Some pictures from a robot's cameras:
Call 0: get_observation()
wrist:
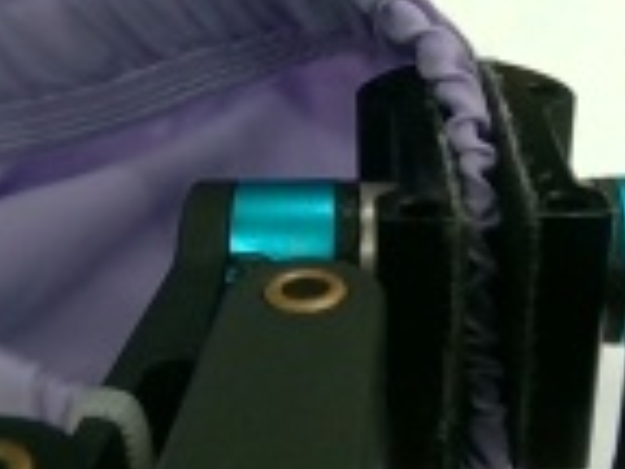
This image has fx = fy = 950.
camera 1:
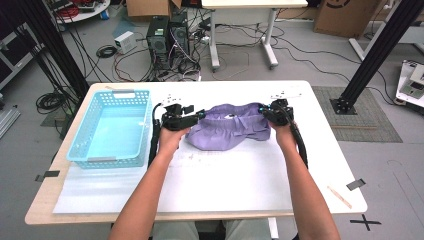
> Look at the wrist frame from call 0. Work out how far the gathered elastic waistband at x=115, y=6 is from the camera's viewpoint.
16.9 centimetres from the camera.
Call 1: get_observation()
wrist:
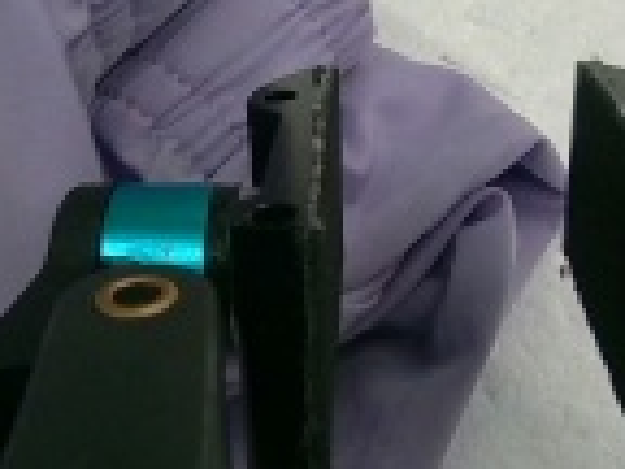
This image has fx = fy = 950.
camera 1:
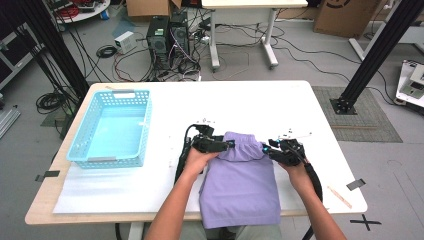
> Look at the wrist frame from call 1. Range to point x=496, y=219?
The depth is 12.7 centimetres.
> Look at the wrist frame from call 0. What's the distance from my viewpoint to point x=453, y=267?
8.8 centimetres, roughly.
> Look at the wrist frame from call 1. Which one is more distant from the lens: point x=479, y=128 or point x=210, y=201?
Point x=479, y=128 is further away.
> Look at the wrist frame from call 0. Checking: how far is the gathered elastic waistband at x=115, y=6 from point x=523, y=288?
About 10.7 centimetres apart.
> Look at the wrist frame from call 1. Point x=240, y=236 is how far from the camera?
It's roughly 7.9 centimetres from the lens.
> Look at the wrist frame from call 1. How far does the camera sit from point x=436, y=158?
Maybe 12.6 centimetres.
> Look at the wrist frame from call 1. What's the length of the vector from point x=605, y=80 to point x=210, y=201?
Best guess: 4.6 centimetres.
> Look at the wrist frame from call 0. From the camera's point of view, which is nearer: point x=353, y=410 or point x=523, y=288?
Point x=353, y=410, I think.
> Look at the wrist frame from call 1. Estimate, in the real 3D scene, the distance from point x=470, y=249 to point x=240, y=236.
Approximately 5.5 centimetres.
